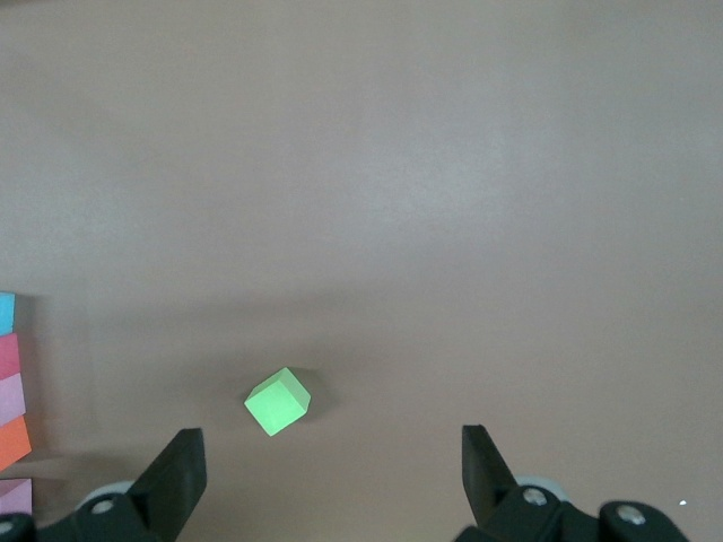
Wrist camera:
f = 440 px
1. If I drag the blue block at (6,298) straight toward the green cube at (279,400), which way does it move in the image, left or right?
right
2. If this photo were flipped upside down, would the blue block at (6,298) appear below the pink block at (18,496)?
yes
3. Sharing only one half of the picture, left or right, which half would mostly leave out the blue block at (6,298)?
right
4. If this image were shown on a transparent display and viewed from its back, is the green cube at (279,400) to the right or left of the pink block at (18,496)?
left
